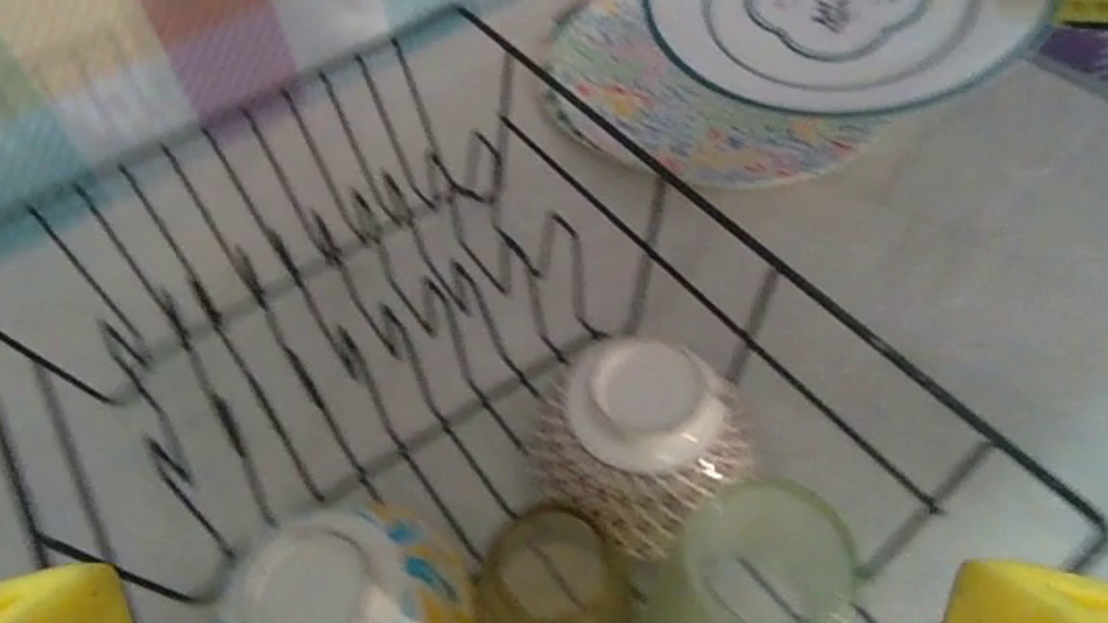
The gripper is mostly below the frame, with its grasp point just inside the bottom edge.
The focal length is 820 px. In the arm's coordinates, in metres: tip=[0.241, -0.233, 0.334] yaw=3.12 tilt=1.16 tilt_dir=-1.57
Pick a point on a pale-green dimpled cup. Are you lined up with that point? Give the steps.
Pale-green dimpled cup: at (750, 609)
Spot straight below the gripper: below the picture
Error right in the picture ≈ 0.063 m
Error up in the picture ≈ 0.061 m
Picture right, in the arm's axes = (cos(yaw), sin(yaw)) = (cos(3.12), sin(3.12)) = (-1.000, 0.022)
Picture up, in the arm's axes = (-sin(yaw), cos(yaw)) = (-0.022, -1.000)
Move = error right × picture right + error up × picture up = 0.063 × (-1.000, 0.022) + 0.061 × (-0.022, -1.000) = (-0.064, -0.060) m
Target = tip + move = (0.241, -0.233) + (-0.064, -0.060) = (0.177, -0.293) m
Distance to move = √((-0.064)² + (-0.060)²) = 0.088 m
Lined up (within 0.02 m)? 0.088 ≥ 0.02, so no
